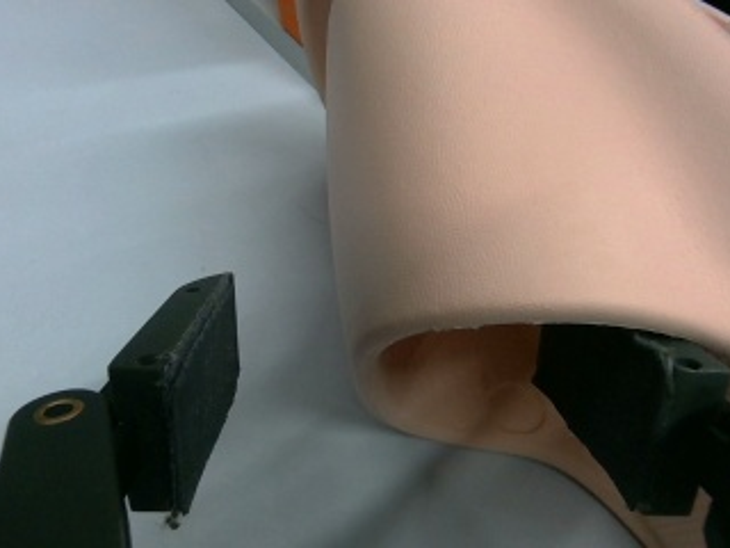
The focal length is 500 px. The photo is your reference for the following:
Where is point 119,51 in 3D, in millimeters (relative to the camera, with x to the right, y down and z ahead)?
(-111, -101, 218)

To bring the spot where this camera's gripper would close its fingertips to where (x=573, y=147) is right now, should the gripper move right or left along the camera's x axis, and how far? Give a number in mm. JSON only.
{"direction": "right", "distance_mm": 28}

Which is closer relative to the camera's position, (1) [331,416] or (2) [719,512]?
(2) [719,512]

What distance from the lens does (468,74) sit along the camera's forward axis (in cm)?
8.6

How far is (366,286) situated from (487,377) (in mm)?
68

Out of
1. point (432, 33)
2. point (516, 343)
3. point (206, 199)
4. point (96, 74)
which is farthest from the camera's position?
point (96, 74)

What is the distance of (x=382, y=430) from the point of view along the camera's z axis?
136 millimetres

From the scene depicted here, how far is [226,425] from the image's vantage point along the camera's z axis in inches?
4.96

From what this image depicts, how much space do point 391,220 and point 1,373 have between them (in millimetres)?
109

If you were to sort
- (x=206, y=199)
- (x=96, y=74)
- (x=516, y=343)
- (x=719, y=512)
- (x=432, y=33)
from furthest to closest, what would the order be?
(x=96, y=74)
(x=206, y=199)
(x=516, y=343)
(x=432, y=33)
(x=719, y=512)

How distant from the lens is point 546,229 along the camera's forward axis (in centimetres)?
7.3

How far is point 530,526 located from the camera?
13.0 cm

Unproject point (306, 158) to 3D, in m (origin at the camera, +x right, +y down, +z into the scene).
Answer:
(-0.024, -0.047, 0.202)

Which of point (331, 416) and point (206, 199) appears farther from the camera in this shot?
point (206, 199)

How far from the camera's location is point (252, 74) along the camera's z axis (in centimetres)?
23.1

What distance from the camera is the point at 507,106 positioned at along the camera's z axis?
83 millimetres

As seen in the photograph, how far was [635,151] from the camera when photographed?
0.272 ft

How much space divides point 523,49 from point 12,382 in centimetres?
13.7

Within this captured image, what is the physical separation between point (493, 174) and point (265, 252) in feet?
0.34

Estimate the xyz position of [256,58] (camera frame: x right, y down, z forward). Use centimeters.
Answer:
(-5.4, -10.6, 24.2)

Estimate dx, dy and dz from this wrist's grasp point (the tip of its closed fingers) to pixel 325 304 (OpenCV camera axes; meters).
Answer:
(-0.018, 0.002, 0.044)

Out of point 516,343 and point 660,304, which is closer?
point 660,304

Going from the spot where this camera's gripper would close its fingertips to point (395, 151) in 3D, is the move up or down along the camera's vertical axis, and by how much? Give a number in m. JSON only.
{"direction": "up", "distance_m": 0.028}

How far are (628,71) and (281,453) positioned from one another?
11.3 centimetres

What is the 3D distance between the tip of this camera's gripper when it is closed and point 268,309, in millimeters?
52

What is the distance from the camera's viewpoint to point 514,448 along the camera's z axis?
14.0 cm

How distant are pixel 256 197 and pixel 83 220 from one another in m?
0.06
